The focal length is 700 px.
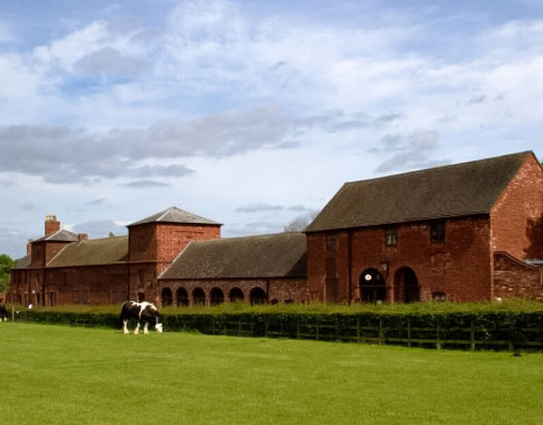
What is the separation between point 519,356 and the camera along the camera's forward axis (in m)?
22.0

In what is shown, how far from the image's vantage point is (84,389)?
14.9 m

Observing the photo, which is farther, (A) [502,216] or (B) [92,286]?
(B) [92,286]

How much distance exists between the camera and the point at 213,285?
175 ft

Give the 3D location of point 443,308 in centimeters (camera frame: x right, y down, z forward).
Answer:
(644, 359, 2626)

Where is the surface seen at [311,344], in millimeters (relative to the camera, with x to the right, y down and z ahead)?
(1591, 5254, 27790)

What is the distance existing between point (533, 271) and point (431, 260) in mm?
5711

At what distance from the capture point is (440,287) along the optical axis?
36660mm

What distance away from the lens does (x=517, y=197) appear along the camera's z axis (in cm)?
3634

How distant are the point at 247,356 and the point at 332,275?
69.7 ft

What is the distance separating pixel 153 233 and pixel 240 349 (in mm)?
37030

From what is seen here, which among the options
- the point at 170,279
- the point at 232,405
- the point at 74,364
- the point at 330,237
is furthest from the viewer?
the point at 170,279

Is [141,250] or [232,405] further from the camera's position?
[141,250]

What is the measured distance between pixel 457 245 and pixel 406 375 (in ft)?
65.5

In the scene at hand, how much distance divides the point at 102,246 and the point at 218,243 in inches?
735

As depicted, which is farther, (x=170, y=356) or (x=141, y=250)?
(x=141, y=250)

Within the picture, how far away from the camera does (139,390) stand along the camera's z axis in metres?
14.7

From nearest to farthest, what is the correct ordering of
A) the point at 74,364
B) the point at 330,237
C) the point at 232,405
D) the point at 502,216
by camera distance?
1. the point at 232,405
2. the point at 74,364
3. the point at 502,216
4. the point at 330,237

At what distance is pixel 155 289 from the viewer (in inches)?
2353

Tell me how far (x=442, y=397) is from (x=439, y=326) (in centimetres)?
1229

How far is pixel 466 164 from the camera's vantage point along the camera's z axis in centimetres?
3969

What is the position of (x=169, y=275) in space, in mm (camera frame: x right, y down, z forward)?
(-8665, 5311, 58812)

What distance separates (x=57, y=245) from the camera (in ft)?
256
